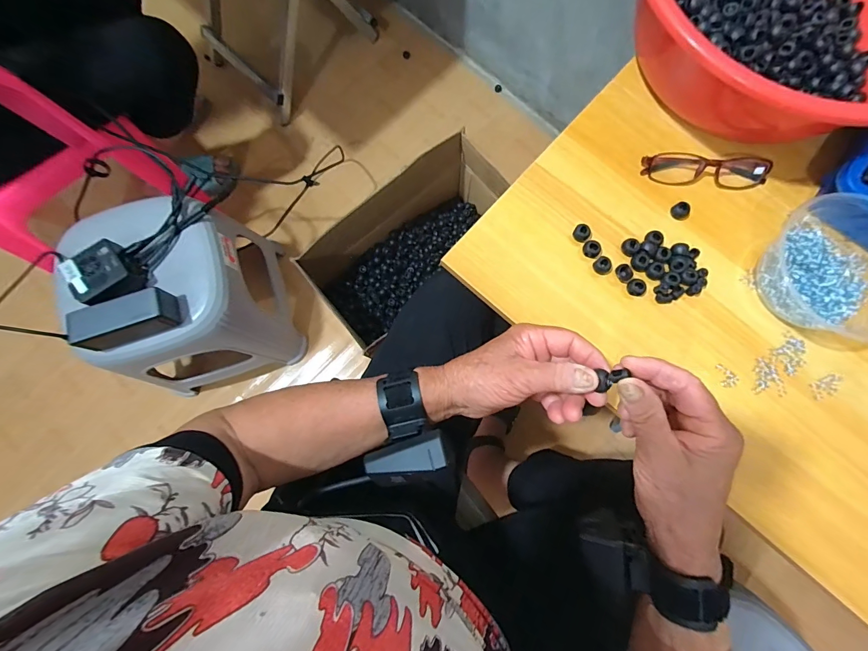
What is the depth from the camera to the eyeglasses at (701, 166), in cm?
42.3
